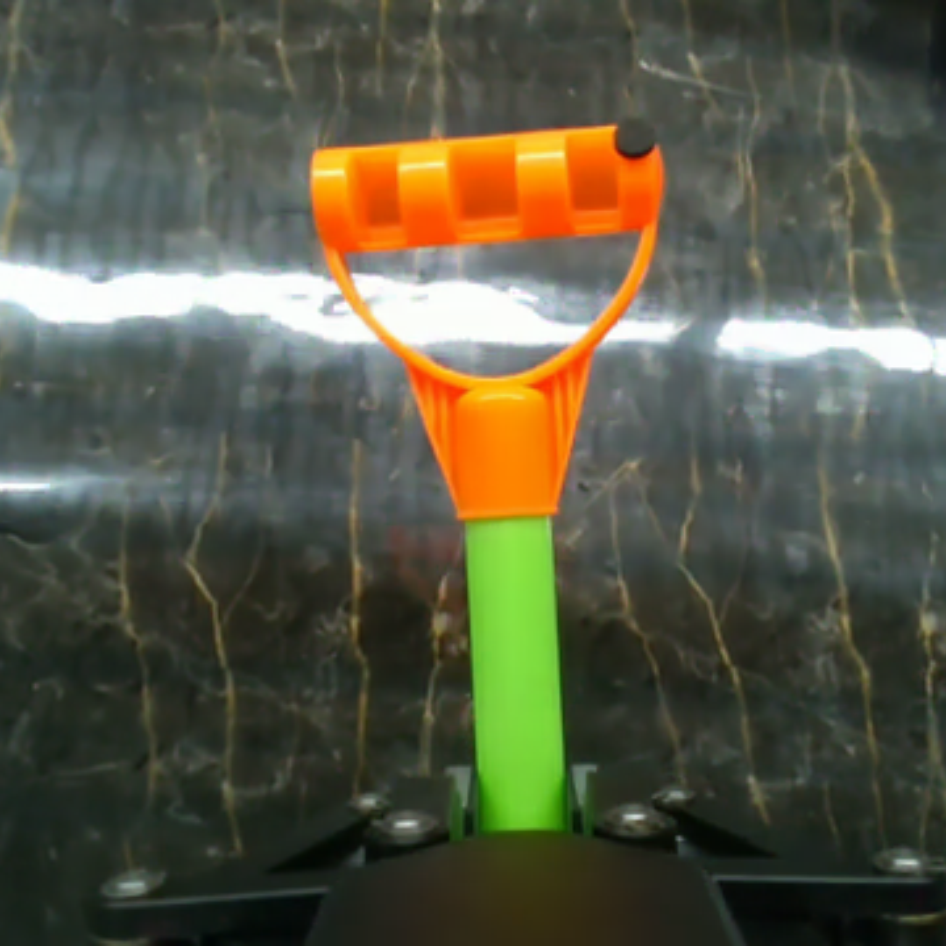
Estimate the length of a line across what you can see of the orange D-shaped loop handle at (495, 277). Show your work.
Physical size ~ 5.7 cm
Edges: (483, 138), (517, 517)
Size in the image = sqrt((517 - 483)**2 + (517 - 138)**2) = 381 px
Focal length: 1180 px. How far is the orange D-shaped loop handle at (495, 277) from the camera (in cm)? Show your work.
Distance from the camera = focal length * physical size / size in the image = 1180 * 5.7 / 381 = 17.7 cm
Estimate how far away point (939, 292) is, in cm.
40.1
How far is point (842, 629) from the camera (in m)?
0.354
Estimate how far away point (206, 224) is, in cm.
39.2
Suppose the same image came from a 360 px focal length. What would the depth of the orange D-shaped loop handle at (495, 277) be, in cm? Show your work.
Distance from the camera = focal length * physical size / size in the image = 360 * 5.7 / 381 = 5.4 cm
